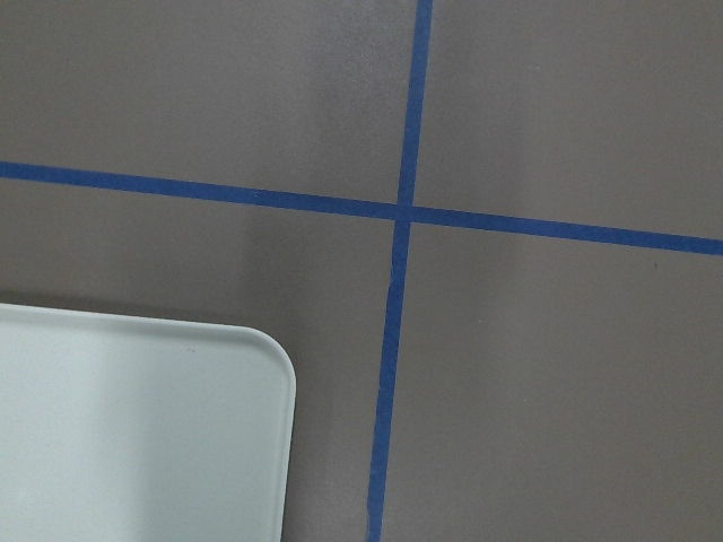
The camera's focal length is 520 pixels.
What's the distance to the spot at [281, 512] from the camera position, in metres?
0.308 meters.
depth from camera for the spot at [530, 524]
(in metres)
0.318 meters.
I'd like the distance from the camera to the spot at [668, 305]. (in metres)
0.331 meters.
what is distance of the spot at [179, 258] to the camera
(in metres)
0.321 meters.
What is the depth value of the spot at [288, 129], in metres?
0.329 meters.
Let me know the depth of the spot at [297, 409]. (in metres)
0.317 meters.
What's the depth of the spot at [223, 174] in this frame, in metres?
0.326 meters.
